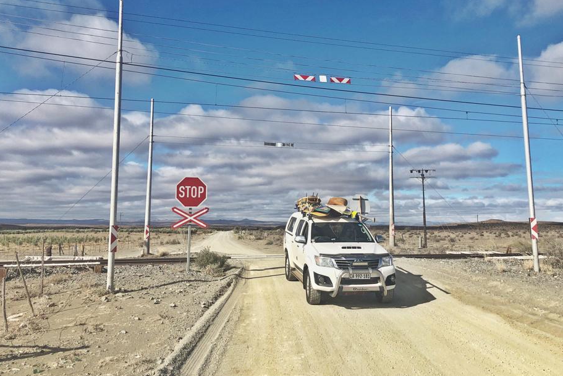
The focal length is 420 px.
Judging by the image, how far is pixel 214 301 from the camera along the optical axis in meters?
11.0

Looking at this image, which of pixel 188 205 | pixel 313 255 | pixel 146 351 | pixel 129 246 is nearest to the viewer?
pixel 146 351

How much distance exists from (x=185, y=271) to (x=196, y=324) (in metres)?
8.09

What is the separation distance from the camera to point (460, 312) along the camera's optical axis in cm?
940

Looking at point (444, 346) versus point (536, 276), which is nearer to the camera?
point (444, 346)

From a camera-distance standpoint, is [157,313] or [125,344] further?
[157,313]

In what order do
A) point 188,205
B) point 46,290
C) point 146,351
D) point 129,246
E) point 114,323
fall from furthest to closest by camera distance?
point 129,246 > point 188,205 > point 46,290 > point 114,323 > point 146,351

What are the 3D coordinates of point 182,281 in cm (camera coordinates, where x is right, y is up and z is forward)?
(-331, -315, 1389)

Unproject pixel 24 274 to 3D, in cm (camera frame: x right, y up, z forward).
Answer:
(-1165, -393, 1866)

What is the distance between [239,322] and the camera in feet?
28.8

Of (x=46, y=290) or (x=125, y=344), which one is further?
(x=46, y=290)

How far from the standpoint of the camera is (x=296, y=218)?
13.9 metres

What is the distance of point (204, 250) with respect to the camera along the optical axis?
1869 centimetres

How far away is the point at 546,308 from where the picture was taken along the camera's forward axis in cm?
984

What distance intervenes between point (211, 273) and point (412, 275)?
7.45 meters

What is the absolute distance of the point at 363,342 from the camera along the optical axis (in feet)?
23.8

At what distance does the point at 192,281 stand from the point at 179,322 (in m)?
5.38

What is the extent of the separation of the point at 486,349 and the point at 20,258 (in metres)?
27.9

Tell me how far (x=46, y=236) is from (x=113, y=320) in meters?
56.6

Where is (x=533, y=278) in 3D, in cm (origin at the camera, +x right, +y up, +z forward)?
(863, -310, 1449)

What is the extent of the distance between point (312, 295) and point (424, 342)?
336 cm

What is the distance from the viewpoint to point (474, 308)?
994cm

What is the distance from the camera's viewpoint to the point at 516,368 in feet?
19.7
